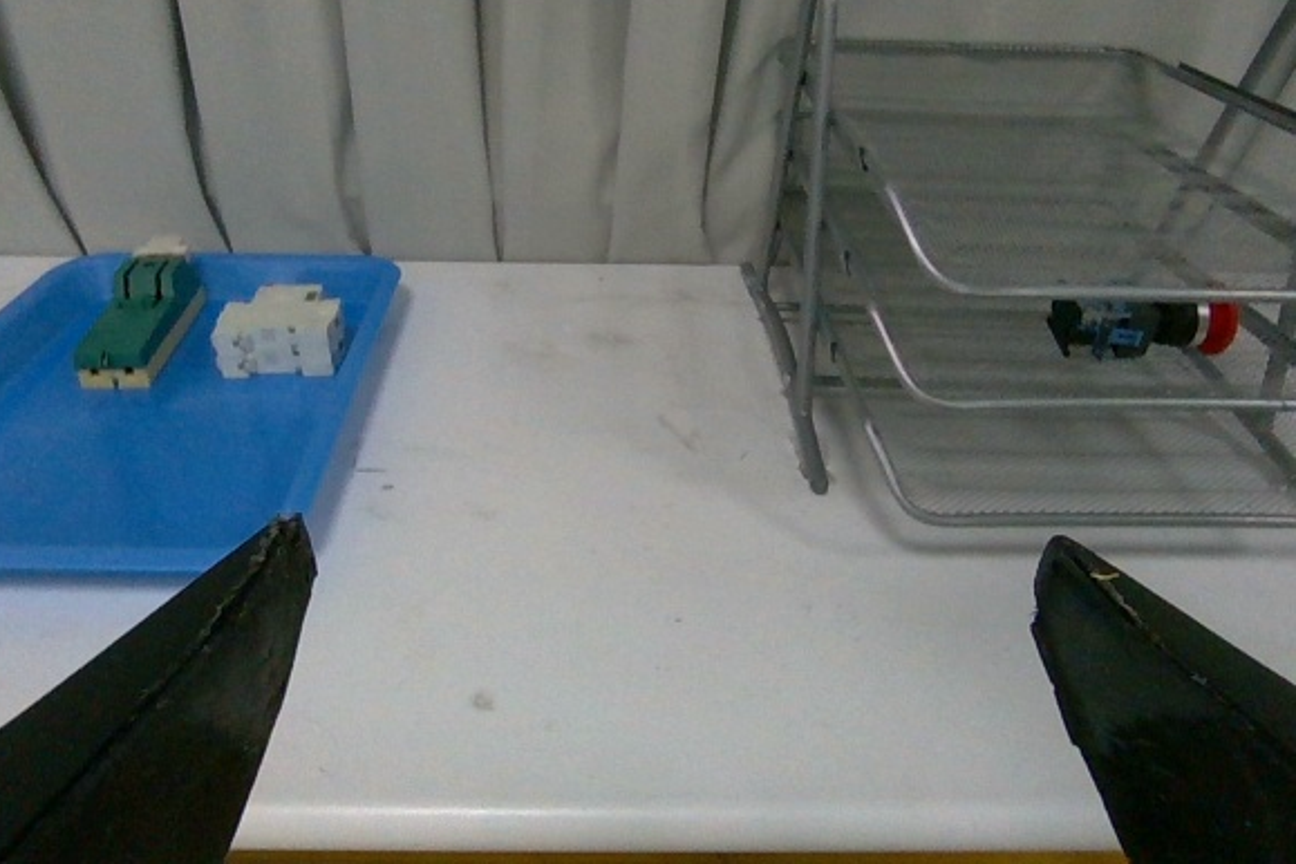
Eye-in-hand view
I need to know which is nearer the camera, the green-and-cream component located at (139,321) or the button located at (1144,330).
button
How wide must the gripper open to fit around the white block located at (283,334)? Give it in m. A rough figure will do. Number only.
0.08
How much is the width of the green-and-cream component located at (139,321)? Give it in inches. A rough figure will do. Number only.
2
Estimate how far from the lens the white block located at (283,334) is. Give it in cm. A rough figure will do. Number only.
59
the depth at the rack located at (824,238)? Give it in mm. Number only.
526
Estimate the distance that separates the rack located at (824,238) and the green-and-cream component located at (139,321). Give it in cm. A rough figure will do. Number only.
46
